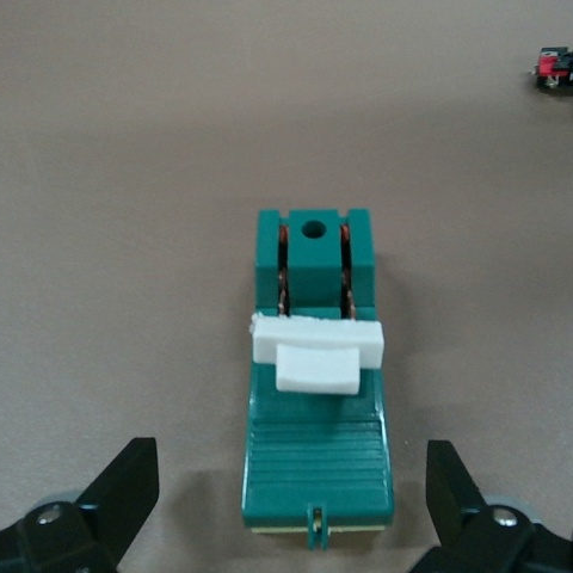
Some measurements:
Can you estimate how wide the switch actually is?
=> 4.2 centimeters
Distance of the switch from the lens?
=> 13.5 centimeters
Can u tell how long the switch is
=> 10.8 centimeters
